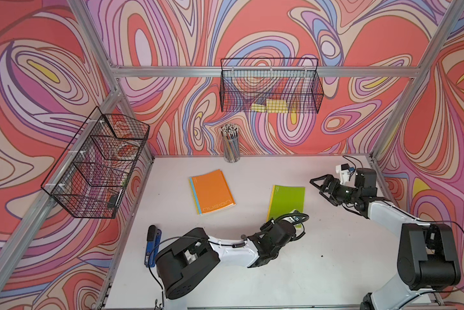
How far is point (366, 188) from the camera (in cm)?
74.0
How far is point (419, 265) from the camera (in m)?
0.47
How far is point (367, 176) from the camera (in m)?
0.73
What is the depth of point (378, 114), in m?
1.09
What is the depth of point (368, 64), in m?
0.92
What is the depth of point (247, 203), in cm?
103.0
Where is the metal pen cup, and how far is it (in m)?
(231, 138), 1.090 m
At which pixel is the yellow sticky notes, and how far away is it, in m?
(277, 106), 0.841 m
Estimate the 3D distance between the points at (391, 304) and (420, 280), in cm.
16.3
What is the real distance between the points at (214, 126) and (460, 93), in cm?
92.5
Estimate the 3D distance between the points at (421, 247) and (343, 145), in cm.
83.0
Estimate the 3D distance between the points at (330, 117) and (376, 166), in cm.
40.0
